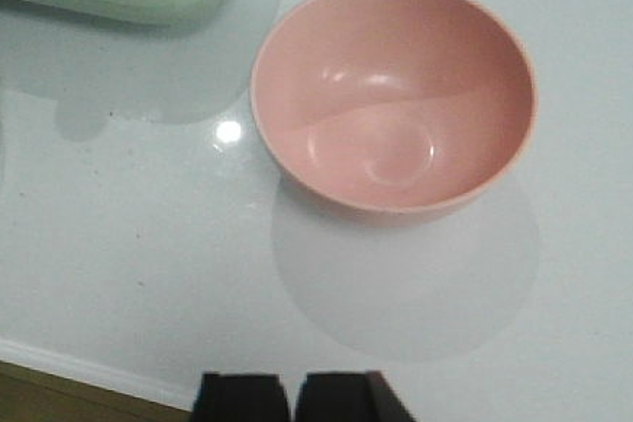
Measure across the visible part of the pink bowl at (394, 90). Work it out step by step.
True size ≈ 13.1 cm
Opposite edges: (252, 98), (535, 98)
Size in the image = 535 − 252 = 283 px
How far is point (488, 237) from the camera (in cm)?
36.4
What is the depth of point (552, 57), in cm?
41.2
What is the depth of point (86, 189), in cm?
38.2
